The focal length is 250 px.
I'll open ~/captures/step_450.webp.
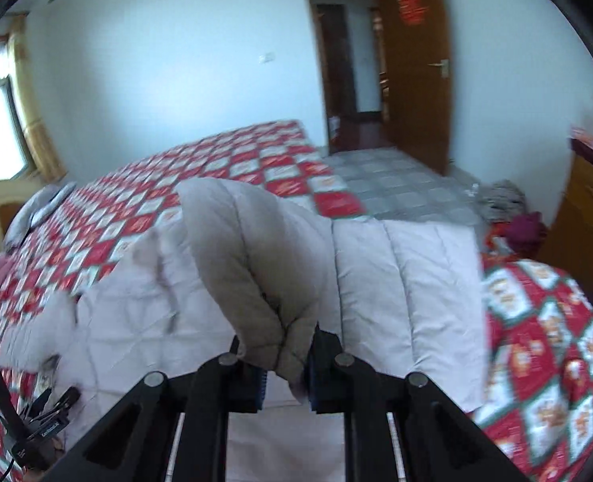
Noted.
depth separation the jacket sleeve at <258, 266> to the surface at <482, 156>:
120 cm
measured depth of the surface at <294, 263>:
9 cm
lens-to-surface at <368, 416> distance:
5 cm
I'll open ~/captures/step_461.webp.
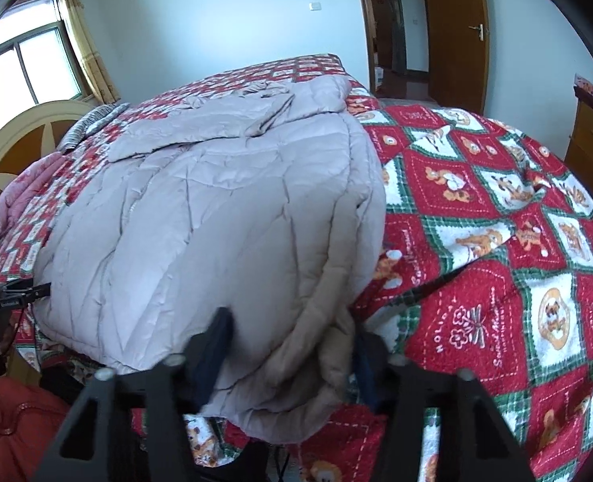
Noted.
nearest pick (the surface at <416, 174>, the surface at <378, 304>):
the surface at <378, 304>
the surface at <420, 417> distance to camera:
5 cm
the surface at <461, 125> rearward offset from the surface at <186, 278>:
12 cm
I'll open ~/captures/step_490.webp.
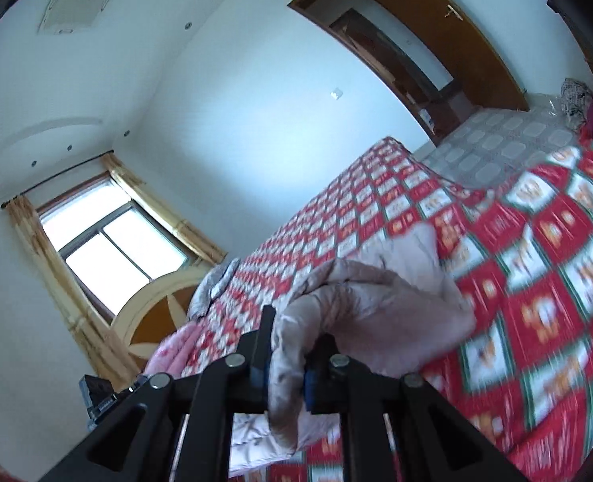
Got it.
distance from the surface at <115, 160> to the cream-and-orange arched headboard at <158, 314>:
192 cm
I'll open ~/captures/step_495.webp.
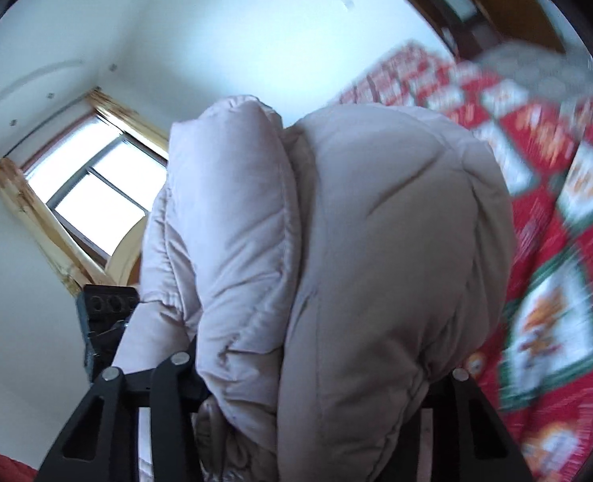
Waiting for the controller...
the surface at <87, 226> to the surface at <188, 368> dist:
201 cm
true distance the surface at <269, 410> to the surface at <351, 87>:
138 cm
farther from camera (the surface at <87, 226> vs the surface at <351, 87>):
the surface at <87, 226>
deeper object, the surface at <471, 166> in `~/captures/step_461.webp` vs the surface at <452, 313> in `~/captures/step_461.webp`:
the surface at <471, 166> in `~/captures/step_461.webp`
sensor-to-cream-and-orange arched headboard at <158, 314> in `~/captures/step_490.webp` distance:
164 cm
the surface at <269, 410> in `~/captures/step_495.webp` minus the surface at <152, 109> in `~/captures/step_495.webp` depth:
-198 cm
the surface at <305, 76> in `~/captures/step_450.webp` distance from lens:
174 cm
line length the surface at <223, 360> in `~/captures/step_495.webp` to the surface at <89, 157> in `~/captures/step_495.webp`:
247 cm
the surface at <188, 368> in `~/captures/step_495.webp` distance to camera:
7 cm
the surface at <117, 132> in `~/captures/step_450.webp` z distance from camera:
159 cm
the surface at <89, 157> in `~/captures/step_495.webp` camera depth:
151 cm
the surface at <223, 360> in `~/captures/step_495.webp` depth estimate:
7 cm
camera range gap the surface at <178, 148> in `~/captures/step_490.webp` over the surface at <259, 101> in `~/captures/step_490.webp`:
34 cm
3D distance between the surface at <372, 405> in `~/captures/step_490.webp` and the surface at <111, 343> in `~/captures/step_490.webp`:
179 cm
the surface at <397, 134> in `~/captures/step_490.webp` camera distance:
203 cm
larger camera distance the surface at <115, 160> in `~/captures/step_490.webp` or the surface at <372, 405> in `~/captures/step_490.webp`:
the surface at <115, 160> in `~/captures/step_490.webp`
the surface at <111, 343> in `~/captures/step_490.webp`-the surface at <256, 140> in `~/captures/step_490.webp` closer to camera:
the surface at <111, 343> in `~/captures/step_490.webp`
